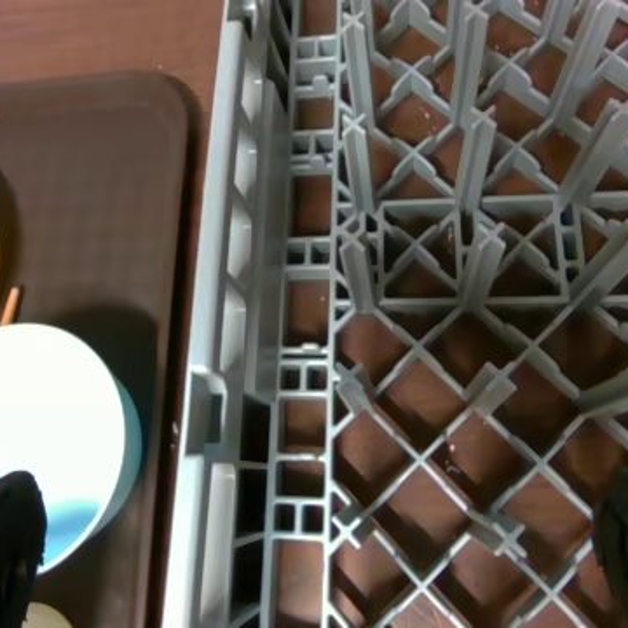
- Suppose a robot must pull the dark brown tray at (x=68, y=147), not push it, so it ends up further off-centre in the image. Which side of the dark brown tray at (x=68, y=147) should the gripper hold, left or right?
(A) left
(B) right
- A
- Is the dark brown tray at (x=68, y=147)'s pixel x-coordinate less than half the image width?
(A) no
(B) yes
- B
